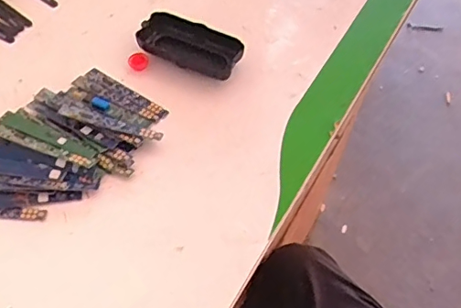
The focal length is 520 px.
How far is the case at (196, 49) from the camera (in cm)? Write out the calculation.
Edge pixels: (140, 24), (236, 64)
Real size ≈ 11.1 cm
Apparent size = √((236 - 140)² + (64 - 24)²) = 104 px
Distance from the camera = focal length · real size / apparent size = 520 · 11.1 / 104 = 55.5 cm
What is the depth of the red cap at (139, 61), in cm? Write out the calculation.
Edge pixels: (127, 61), (149, 61)
Real size ≈ 2.3 cm
Apparent size = 149 - 127 = 22 px
Distance from the camera = focal length · real size / apparent size = 520 · 2.3 / 22 = 54.4 cm
